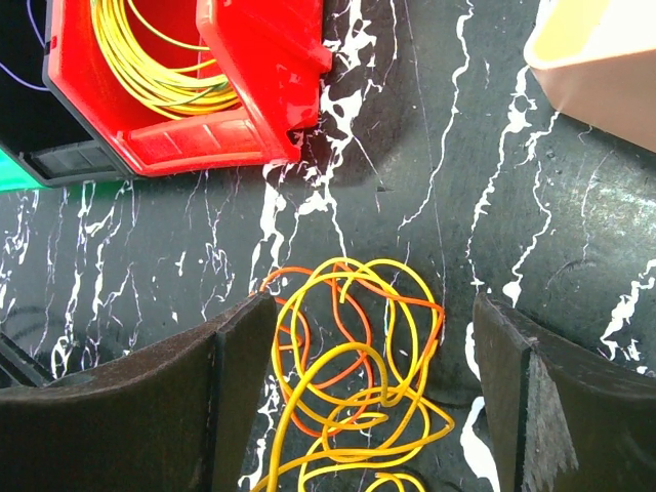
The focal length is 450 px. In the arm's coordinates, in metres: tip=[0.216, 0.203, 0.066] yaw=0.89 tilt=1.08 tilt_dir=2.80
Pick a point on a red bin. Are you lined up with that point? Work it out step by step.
Red bin: pixel (255, 62)
Going straight down, the gripper lands at: (438, 302)
Gap right in the picture ~ -0.055 m
Gap up in the picture ~ 0.100 m
Picture right, in the arm's axes = (cos(yaw), sin(yaw)) = (cos(0.89), sin(0.89)) = (0.629, 0.777)
Picture up, in the arm's axes = (-sin(yaw), cos(yaw)) = (-0.777, 0.629)
Move = gap right * picture right + gap up * picture up = -0.055 * (0.629, 0.777) + 0.100 * (-0.777, 0.629) = (-0.112, 0.020) m
New position = tip + move = (0.216, 0.203) + (-0.112, 0.020) = (0.104, 0.223) m
Distance to move = sqrt((-0.112)**2 + 0.020**2) = 0.114 m
Lined up (within 0.02 m)? 0.114 >= 0.02, so no
